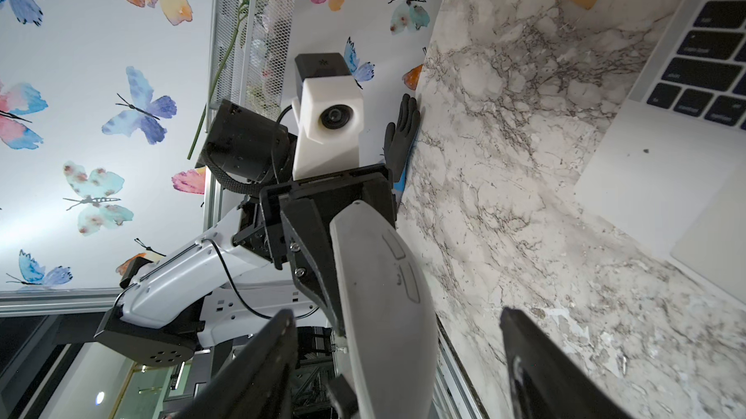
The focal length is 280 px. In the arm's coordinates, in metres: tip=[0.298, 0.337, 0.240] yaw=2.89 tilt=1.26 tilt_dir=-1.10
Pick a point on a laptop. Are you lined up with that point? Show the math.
Laptop: pixel (684, 177)
Where the gripper would land, going straight down: (704, 304)
Error right in the picture ~ 0.013 m (measured parallel to the ground, though from here the point appears left of the landing spot)
Error up in the picture ~ 0.081 m
Picture right, in the arm's axes = (cos(yaw), sin(yaw)) = (cos(2.89), sin(2.89)) = (-0.969, 0.249)
Picture up, in the arm's axes = (-sin(yaw), cos(yaw)) = (-0.249, -0.969)
Move = error right * picture right + error up * picture up = 0.013 * (-0.969, 0.249) + 0.081 * (-0.249, -0.969) = (-0.033, -0.075) m
Target = tip + move = (0.298, 0.337) + (-0.033, -0.075) = (0.265, 0.262) m
Distance to move = sqrt((-0.033)**2 + (-0.075)**2) = 0.082 m
Lined up (within 0.02 m)? 0.082 >= 0.02, so no
